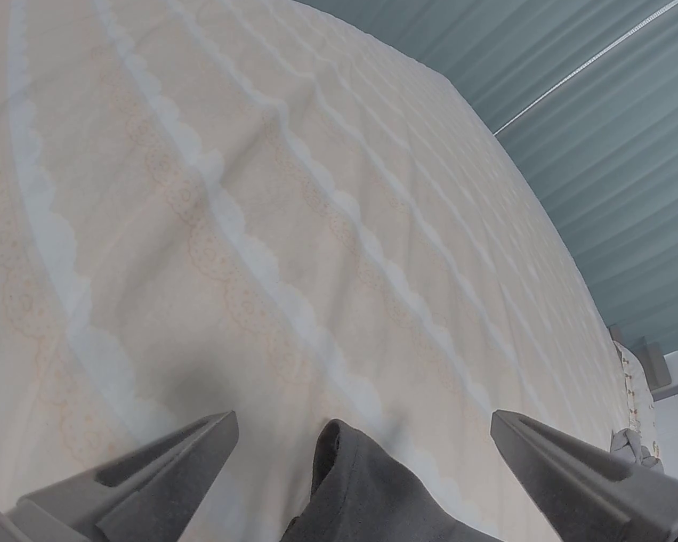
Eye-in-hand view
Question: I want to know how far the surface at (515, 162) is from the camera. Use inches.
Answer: approx. 47.6 in

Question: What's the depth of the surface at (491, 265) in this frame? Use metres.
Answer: approx. 0.292 m

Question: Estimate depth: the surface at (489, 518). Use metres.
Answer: approx. 0.132 m

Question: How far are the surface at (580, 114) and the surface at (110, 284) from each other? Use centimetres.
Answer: approx. 164.1 cm

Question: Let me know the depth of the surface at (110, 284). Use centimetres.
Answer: approx. 8.6 cm

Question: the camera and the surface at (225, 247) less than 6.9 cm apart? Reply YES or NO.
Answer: NO

